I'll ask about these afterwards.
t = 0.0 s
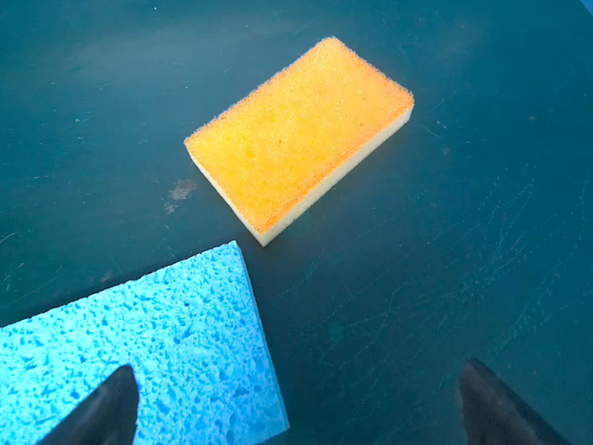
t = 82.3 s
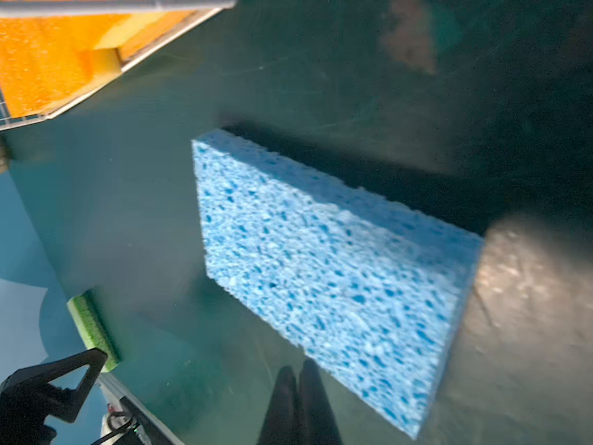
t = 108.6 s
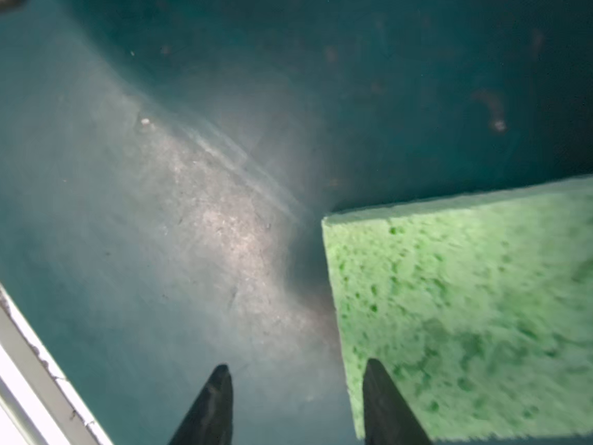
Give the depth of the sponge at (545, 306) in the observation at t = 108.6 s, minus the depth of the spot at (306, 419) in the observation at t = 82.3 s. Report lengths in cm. 3.1 centimetres
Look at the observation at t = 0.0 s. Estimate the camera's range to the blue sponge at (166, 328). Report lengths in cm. 15.8 centimetres
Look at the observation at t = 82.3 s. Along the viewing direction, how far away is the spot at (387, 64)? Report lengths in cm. 10.2 centimetres
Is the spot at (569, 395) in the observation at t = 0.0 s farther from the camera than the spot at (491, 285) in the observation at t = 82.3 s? yes
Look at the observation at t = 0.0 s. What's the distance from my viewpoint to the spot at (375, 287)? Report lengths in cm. 17.9 centimetres
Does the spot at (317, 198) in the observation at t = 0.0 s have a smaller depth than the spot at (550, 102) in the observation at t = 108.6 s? no
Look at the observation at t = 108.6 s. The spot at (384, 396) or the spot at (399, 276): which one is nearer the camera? the spot at (384, 396)
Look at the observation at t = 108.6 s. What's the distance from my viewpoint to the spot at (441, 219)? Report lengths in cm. 10.3 centimetres
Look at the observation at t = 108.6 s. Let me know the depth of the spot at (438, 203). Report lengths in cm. 11.0 centimetres
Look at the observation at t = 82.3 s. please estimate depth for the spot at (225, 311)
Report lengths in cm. 24.2 centimetres
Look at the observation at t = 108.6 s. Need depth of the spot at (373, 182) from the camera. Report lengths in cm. 12.4 centimetres
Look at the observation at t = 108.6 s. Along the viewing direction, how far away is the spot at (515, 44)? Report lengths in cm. 10.8 centimetres
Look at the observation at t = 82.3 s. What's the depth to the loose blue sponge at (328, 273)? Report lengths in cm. 12.8 centimetres
